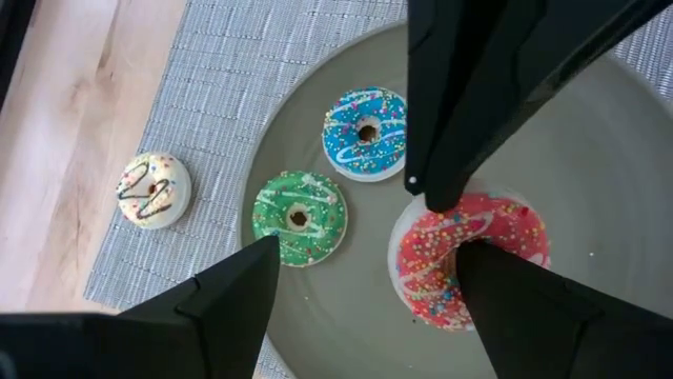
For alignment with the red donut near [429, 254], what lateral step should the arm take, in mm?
About 15 millimetres right.
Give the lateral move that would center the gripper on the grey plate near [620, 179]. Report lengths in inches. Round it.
Around 4 inches right.
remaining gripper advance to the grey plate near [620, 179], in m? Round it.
0.04 metres forward.
